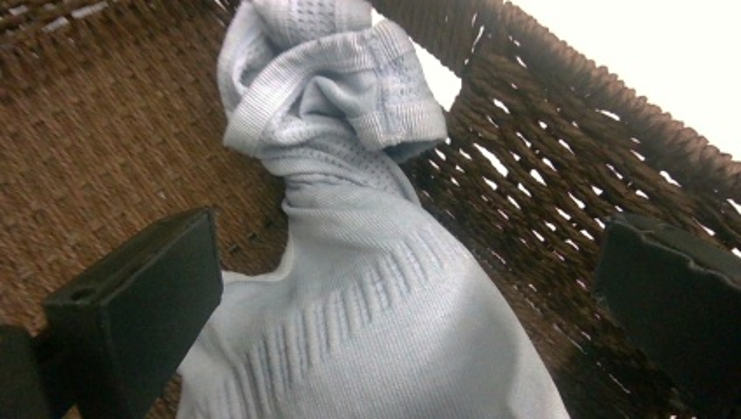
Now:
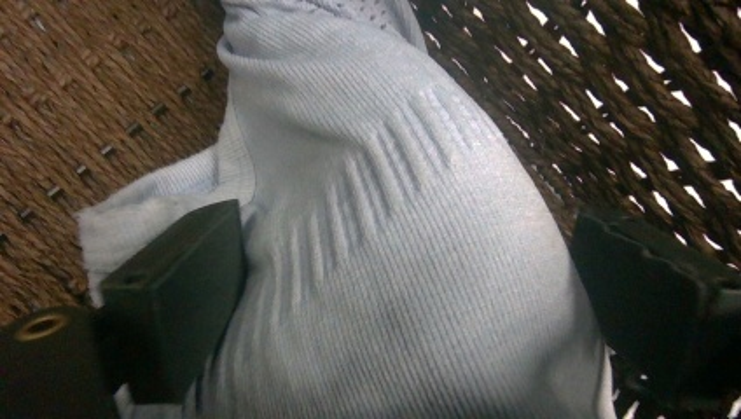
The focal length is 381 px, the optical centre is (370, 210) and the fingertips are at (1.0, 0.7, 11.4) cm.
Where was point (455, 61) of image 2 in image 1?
[445, 210]
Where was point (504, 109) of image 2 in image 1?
[483, 242]
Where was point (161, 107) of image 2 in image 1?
[235, 247]
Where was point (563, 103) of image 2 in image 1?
[521, 238]
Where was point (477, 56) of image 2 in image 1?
[459, 207]
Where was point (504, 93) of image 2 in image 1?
[481, 231]
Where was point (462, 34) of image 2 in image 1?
[446, 193]
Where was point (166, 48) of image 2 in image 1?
[242, 207]
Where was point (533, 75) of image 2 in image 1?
[497, 220]
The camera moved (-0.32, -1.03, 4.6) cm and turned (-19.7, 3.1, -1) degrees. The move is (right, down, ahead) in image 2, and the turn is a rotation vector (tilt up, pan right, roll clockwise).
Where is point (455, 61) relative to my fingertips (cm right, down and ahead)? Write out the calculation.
Match in image 1: (445, 210)
Lens distortion: small
Without the rotation = (445, 210) rotated by (19.7, -3.1, 1) degrees = (429, 75)
Shift in x = 429 - 455 = -26 px
Pixels from centre = 429 - 370 = 59 px
Depth = (focal length * move right - pixels from centre * move ahead) / shift = (381 * (-0.32) - 59 * 4.6) / (-26) = (-121.92 - 271.4) / (-26) = -393.32 / (-26) = 15.1 cm
Right of the camera = (x - centre x) * depth / focal length = (455 - 370) * 15.1 / 381 = 3.4 cm
Down from the camera = (y - centre y) * depth / focal length = (61 - 210) * 15.1 / 381 = -5.9 cm
From the fingertips = (right, down, depth) - fingertips = (3.4, -5.9, 15.1) - (1.0, 0.7, 11.4) = (2.4, -6.6, 3.7) cm
Is that point where the fingertips would close? no
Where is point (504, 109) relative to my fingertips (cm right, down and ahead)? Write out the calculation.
Match in image 1: (483, 242)
Lens distortion: small
Without the rotation = (483, 242) rotated by (19.7, -3.1, 1) degrees = (464, 111)
Shift in x = 464 - 504 = -40 px
Pixels from centre = 464 - 370 = 94 px
Depth = (focal length * move right - pixels from centre * move ahead) / shift = (381 * (-0.32) - 94 * 4.6) / (-40) = (-121.92 - 432.4) / (-40) = -554.32 / (-40) = 13.9 cm
Right of the camera = (x - centre x) * depth / focal length = (504 - 370) * 13.9 / 381 = 4.9 cm
Down from the camera = (y - centre y) * depth / focal length = (109 - 210) * 13.9 / 381 = -3.7 cm
From the fingertips = (right, down, depth) - fingertips = (4.9, -3.7, 13.9) - (1.0, 0.7, 11.4) = (3.9, -4.4, 2.5) cm
Is that point where the fingertips would close? no
